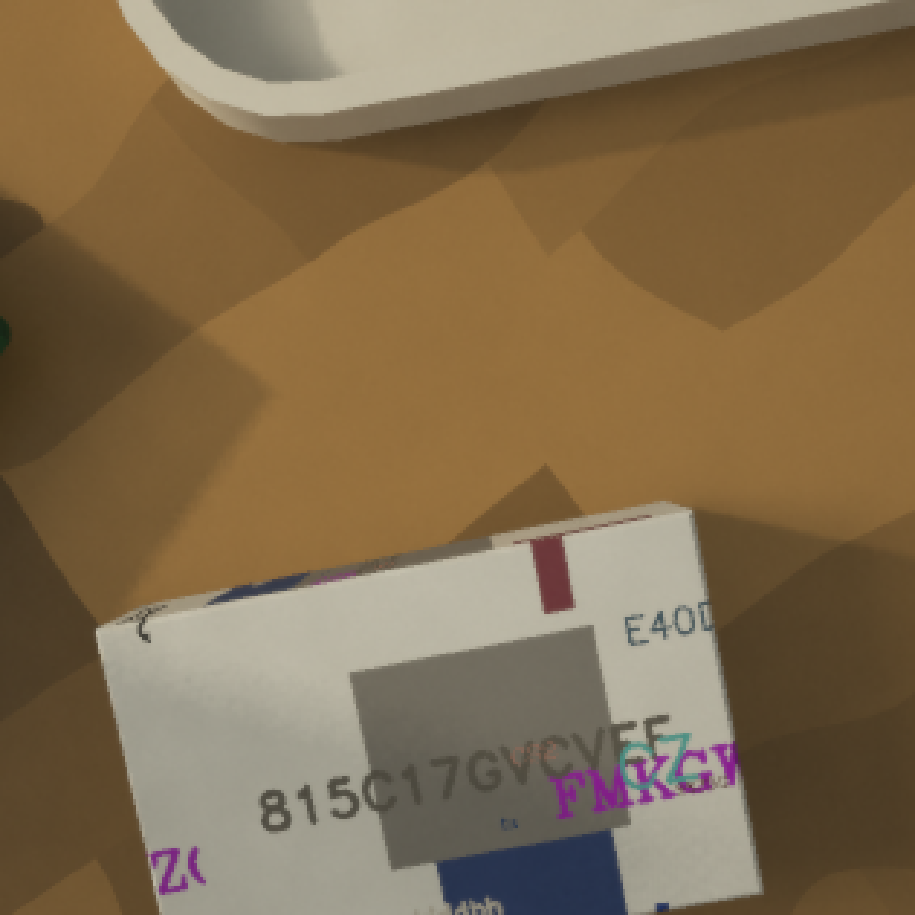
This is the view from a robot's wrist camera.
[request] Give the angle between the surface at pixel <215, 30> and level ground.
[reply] 0 degrees
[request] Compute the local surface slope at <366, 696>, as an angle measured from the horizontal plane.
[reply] 0 degrees
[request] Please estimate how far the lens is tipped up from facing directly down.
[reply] 1 degree
